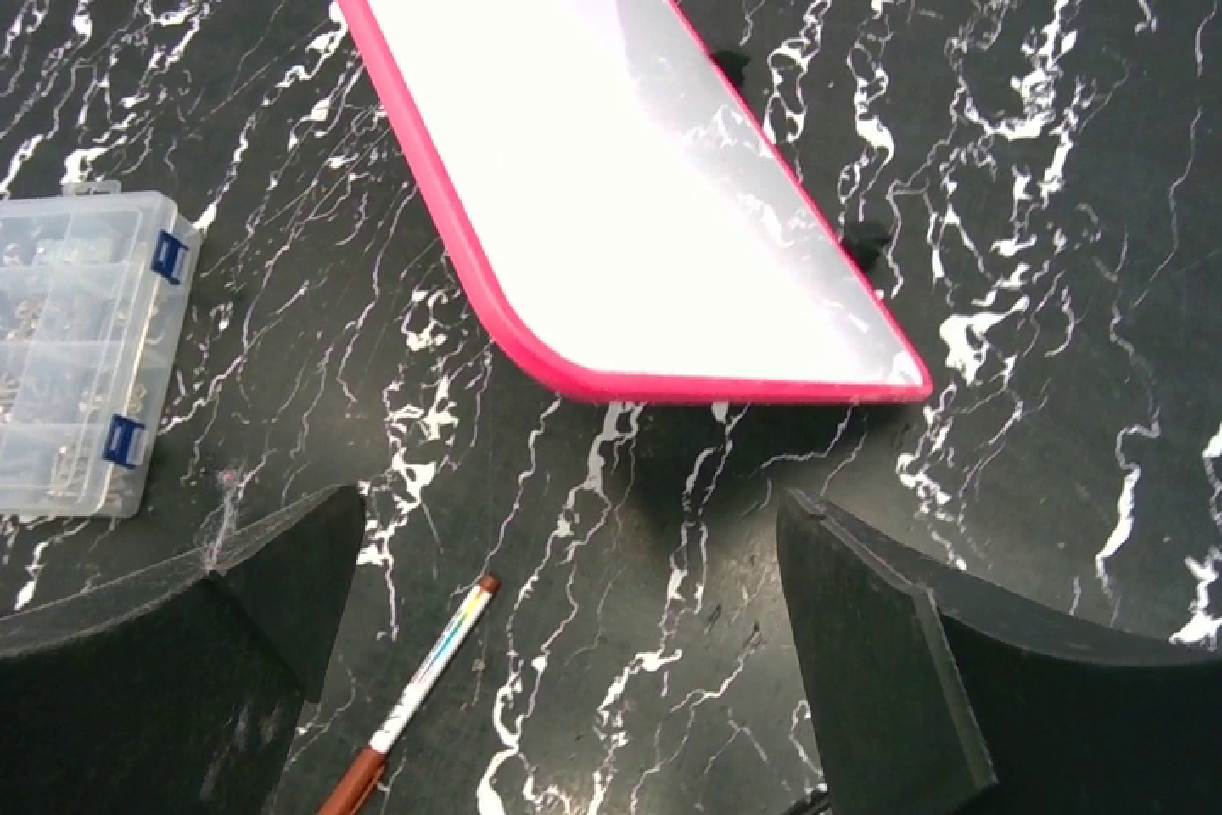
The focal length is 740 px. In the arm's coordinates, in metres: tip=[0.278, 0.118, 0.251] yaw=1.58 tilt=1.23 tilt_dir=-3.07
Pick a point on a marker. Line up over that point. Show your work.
Marker: pixel (364, 776)
Spot straight below the gripper: (666, 611)
Gap right in the picture ≈ -0.152 m
Gap up in the picture ≈ -0.076 m
Picture right, in the arm's axes = (cos(yaw), sin(yaw)) = (cos(1.58), sin(1.58)) = (-0.009, 1.000)
Picture up, in the arm's axes = (-sin(yaw), cos(yaw)) = (-1.000, -0.009)
Move = gap right × picture right + gap up × picture up = -0.152 × (-0.009, 1.000) + (-0.076) × (-1.000, -0.009) = (0.077, -0.151) m
New position = tip + move = (0.278, 0.118) + (0.077, -0.151) = (0.355, -0.033) m
Distance to move = √(0.077² + (-0.151)²) = 0.169 m
Lined up to begin with (within 0.02 m)? 0.169 ≥ 0.02, so no
